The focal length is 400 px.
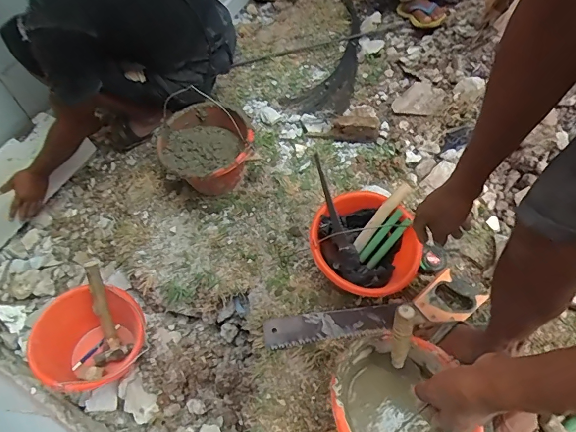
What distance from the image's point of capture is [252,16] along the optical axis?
1802 millimetres

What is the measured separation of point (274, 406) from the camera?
83.6 centimetres

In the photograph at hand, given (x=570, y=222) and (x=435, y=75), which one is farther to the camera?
(x=435, y=75)

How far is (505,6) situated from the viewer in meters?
1.12

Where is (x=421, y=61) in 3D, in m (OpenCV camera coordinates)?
(0.443, -0.511, 1.314)

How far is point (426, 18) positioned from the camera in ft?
4.62

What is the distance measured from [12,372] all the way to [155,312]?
35.2cm

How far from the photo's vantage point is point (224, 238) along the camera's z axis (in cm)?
104.8

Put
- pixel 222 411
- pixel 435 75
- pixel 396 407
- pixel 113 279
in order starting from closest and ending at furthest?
pixel 396 407 < pixel 222 411 < pixel 113 279 < pixel 435 75

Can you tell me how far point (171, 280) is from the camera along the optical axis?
1008 mm

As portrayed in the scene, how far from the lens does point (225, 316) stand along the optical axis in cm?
101.6

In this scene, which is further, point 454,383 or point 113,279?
point 113,279

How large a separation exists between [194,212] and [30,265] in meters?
0.53

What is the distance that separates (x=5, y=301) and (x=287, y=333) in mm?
836

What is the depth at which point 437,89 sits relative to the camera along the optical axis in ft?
3.87

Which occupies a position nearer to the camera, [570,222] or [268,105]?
[570,222]

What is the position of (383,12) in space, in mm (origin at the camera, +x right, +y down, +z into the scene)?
(376, -806, 1569)

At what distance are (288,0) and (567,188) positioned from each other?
1757mm

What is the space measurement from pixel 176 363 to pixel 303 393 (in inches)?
13.23

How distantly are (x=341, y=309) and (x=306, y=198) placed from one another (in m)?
0.33

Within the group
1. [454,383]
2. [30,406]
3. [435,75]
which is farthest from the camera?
[435,75]

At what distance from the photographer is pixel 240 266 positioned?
1.00 metres

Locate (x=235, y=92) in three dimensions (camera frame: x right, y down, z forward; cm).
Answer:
(-17.9, -41.7, 133.7)
